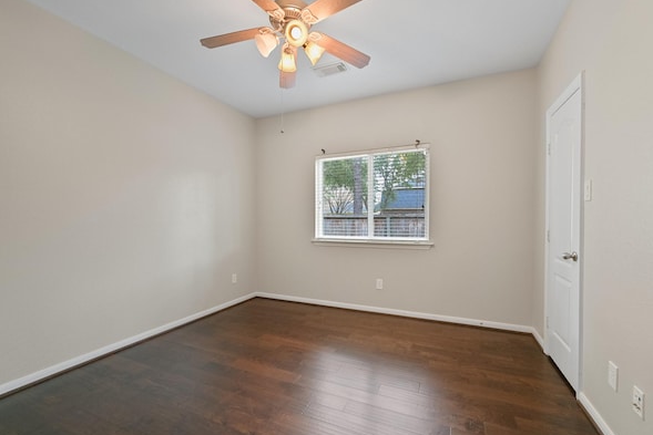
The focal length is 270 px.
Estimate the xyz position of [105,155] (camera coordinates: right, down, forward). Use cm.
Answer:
(-196, -55, 242)

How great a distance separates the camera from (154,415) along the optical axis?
168 cm

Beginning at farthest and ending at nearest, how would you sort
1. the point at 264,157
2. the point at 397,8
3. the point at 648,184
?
the point at 264,157, the point at 397,8, the point at 648,184

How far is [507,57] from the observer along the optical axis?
2.53m

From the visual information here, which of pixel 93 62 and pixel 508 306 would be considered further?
pixel 508 306

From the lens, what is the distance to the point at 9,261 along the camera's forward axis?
1892 millimetres

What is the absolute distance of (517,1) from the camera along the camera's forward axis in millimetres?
1877

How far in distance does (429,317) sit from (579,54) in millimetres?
2676

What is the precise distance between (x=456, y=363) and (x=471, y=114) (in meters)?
2.50

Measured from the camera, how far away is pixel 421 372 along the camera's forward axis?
2.12 meters

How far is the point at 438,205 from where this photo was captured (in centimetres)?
312

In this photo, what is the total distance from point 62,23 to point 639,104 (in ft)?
12.3

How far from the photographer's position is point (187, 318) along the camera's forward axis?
317 centimetres

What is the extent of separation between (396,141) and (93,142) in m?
3.04

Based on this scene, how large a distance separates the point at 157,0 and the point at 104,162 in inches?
54.8

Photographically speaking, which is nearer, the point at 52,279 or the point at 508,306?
the point at 52,279

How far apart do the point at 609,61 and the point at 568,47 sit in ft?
2.23

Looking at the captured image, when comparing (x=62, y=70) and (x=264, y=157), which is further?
(x=264, y=157)

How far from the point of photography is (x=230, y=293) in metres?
3.76

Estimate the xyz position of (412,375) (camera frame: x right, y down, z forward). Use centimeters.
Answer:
(66, 121, 207)

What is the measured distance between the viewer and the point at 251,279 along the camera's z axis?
413 centimetres

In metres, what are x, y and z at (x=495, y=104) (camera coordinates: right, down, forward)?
(1.79, -1.20, 2.85)

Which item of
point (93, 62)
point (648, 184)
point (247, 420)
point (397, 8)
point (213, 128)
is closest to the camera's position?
point (648, 184)
